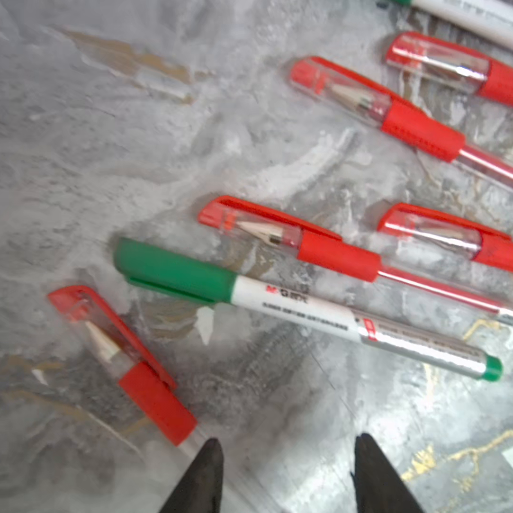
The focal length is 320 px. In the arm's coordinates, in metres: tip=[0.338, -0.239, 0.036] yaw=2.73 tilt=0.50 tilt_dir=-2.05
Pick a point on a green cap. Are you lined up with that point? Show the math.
Green cap: pixel (174, 271)
Spot straight below the gripper: (282, 418)
Error right in the picture ~ -0.038 m
Error up in the picture ~ 0.051 m
Picture right, in the arm's axes = (cos(yaw), sin(yaw)) = (cos(2.73), sin(2.73)) = (-0.916, 0.400)
Picture up, in the arm's axes = (-sin(yaw), cos(yaw)) = (-0.400, -0.916)
Move = error right * picture right + error up * picture up = -0.038 * (-0.916, 0.400) + 0.051 * (-0.400, -0.916) = (0.014, -0.062) m
Goal = tip + move = (0.338, -0.239) + (0.014, -0.062) = (0.352, -0.301) m
Distance to move = sqrt(0.014**2 + (-0.062)**2) = 0.064 m
Lined up (within 0.02 m)? 0.064 >= 0.02, so no
